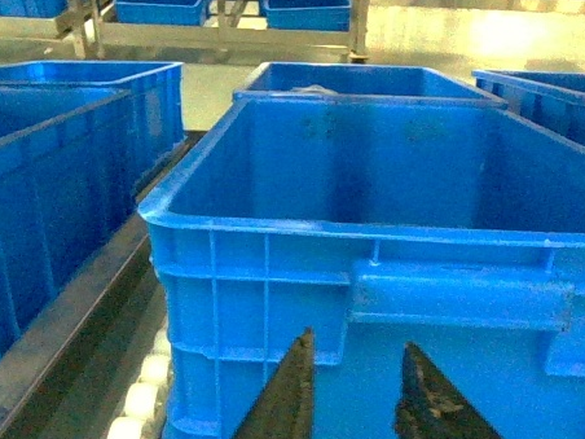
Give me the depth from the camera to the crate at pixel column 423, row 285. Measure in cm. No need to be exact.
24 cm
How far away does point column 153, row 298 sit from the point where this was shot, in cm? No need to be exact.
55 cm
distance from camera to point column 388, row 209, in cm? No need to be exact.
69 cm
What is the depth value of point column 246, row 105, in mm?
628 mm
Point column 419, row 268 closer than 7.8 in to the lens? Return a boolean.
False
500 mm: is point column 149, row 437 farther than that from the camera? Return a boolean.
False
